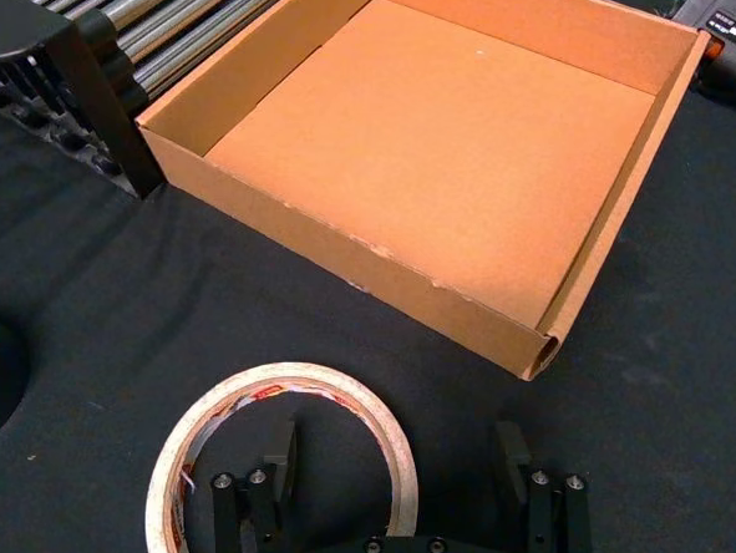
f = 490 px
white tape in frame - Yes.
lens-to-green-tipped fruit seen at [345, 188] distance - No green-tipped fruit visible.
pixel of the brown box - [437, 147]
